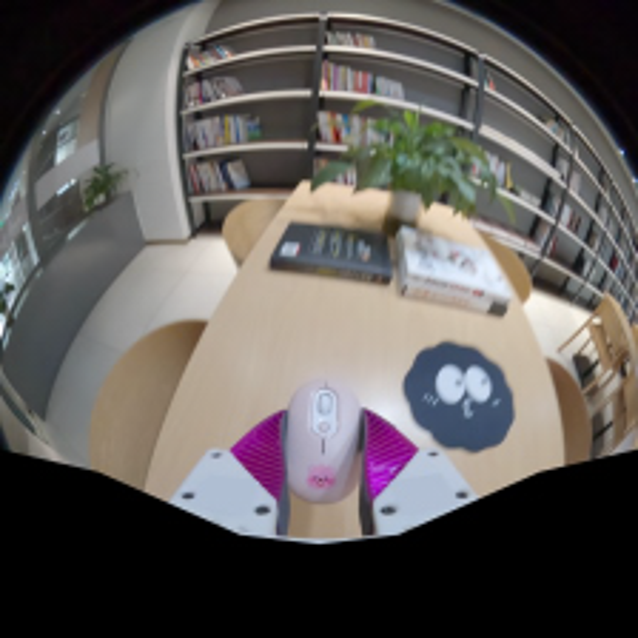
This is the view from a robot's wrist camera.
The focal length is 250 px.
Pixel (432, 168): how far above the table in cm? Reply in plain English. Its height is 23.5 cm.
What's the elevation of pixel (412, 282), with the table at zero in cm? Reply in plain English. It's 3.4 cm up.
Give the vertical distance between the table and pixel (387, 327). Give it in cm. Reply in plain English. Its height is 0.0 cm.
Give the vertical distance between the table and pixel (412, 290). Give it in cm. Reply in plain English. It's 1.9 cm up.
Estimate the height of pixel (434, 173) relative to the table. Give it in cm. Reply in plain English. Its height is 22.6 cm.
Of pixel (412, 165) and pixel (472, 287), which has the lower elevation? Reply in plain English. It's pixel (472, 287).
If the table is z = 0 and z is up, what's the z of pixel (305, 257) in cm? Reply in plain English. Its height is 3.1 cm.
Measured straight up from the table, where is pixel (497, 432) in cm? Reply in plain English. It's 0.0 cm up.
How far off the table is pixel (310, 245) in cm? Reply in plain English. It's 3.1 cm up.
